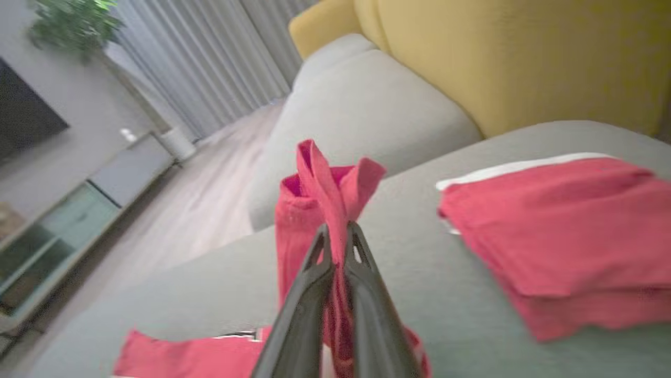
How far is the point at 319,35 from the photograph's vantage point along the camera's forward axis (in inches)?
90.62

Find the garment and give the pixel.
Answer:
[314, 172]

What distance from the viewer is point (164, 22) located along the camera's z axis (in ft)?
9.511

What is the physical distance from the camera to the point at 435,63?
0.644 meters

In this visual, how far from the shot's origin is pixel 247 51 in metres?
3.091

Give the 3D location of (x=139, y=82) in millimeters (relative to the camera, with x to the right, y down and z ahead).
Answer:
(-2356, -1520, 3007)

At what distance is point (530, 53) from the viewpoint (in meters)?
0.374

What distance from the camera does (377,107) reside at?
651mm

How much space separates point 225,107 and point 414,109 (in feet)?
11.677

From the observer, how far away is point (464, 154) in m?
0.368

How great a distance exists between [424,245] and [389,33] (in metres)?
1.229

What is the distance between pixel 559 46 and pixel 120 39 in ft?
14.157

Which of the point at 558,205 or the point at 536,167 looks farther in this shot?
the point at 536,167

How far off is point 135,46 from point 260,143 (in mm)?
2430

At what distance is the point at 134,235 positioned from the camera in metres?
1.934

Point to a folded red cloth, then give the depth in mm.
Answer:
(566, 225), 173 mm

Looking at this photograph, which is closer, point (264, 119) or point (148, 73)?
point (264, 119)

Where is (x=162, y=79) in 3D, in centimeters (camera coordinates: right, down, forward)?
(-223.2, -167.7, 325.8)

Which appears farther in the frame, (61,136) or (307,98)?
(61,136)
